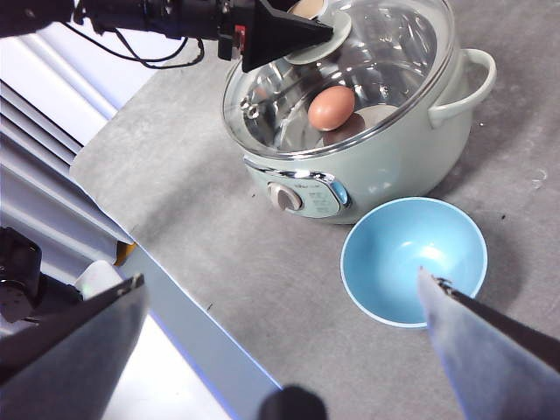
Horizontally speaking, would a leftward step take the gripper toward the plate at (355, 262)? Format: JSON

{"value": false}

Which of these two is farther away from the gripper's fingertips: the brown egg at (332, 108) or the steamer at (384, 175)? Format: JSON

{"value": "brown egg"}

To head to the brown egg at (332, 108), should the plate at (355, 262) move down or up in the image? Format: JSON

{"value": "up"}

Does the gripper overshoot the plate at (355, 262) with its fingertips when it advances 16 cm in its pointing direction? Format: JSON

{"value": false}

